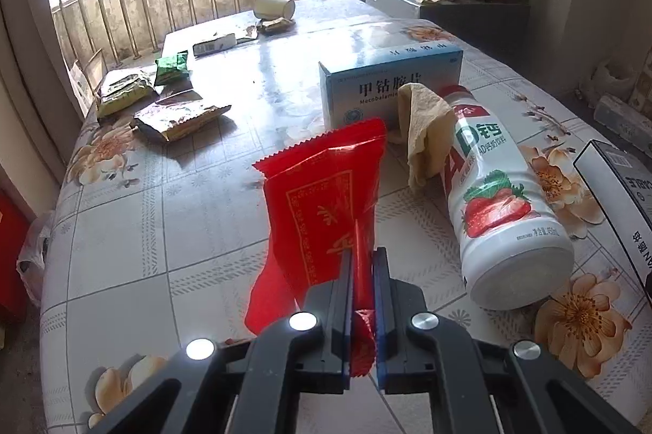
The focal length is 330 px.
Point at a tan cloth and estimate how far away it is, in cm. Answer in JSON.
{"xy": [425, 132], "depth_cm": 20.4}
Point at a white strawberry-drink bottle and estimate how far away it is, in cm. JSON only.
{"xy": [497, 212], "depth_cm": 16.3}
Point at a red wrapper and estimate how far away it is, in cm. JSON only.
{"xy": [325, 196], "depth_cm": 12.8}
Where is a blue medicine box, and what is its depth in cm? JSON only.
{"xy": [390, 78], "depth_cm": 26.6}
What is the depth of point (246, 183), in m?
0.258
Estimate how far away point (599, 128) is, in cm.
114.9
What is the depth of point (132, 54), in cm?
164.6
